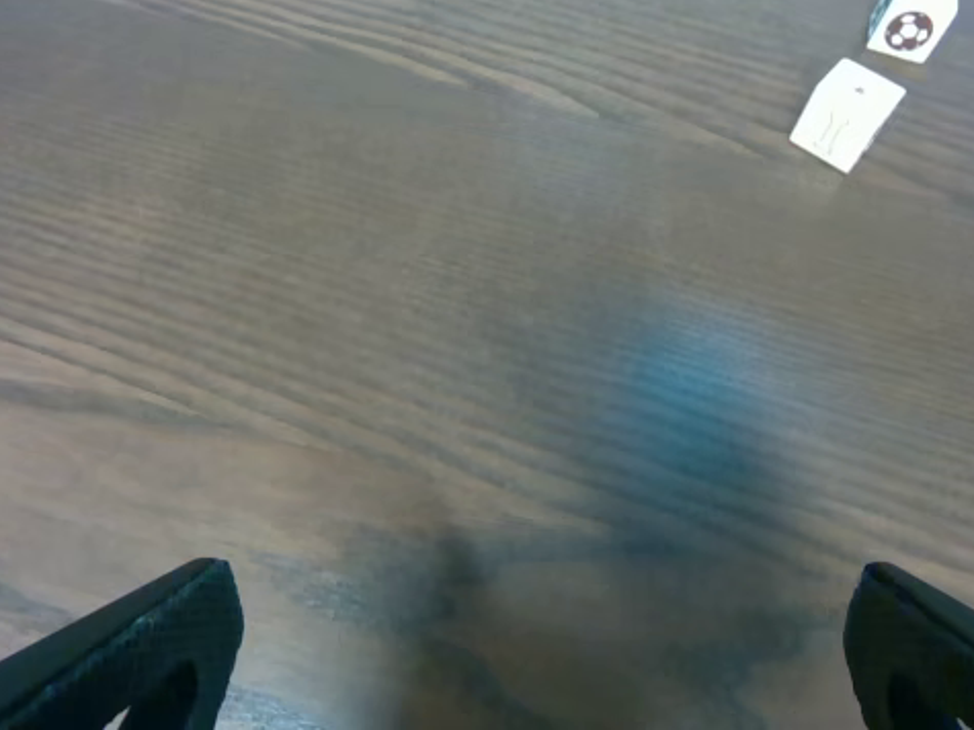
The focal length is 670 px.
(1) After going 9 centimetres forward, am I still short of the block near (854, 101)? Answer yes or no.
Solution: Yes
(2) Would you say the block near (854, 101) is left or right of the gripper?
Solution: Right
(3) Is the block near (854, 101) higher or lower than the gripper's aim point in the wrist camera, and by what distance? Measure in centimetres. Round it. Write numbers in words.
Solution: Up: five centimetres
